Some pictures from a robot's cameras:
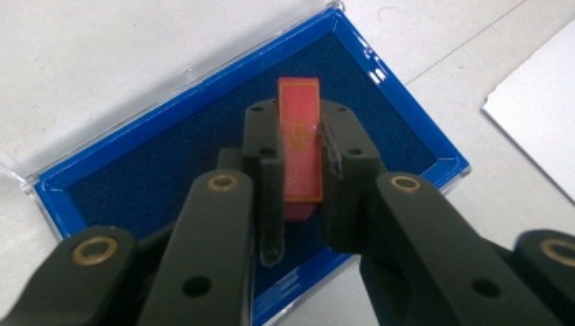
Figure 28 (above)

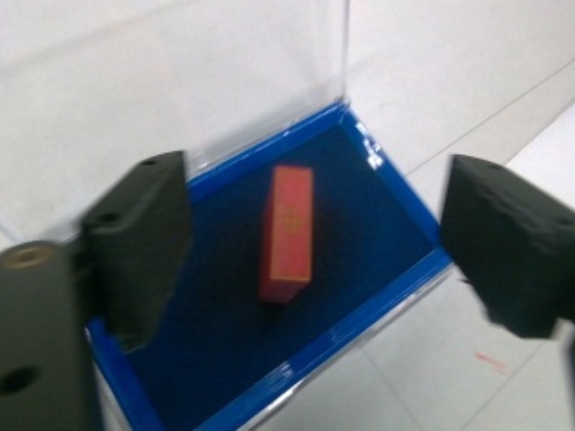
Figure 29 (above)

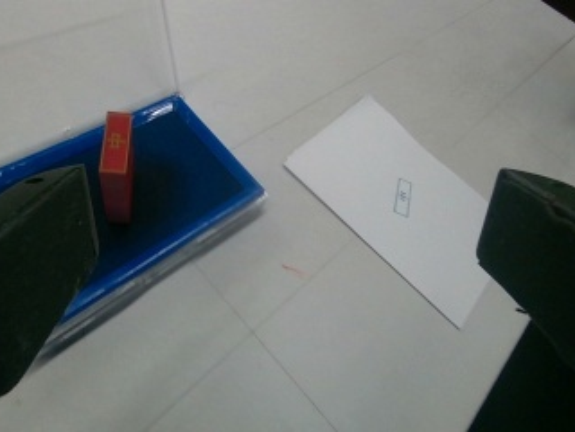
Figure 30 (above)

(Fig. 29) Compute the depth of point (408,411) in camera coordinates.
14.6 centimeters
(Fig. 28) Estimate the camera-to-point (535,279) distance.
6.3 centimeters
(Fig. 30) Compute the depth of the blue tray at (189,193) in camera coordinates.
20.3 centimeters
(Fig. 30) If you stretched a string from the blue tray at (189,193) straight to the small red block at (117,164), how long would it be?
5.4 centimeters
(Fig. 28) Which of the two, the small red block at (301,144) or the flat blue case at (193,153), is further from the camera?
the flat blue case
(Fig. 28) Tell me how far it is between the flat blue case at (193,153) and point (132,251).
6.6 centimeters
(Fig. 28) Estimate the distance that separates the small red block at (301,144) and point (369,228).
3.1 centimeters
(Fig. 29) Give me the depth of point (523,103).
20.6 centimeters
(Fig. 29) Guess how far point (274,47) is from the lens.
19.6 centimeters
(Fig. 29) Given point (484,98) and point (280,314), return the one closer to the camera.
point (280,314)
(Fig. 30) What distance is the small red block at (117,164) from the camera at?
15.3 centimeters
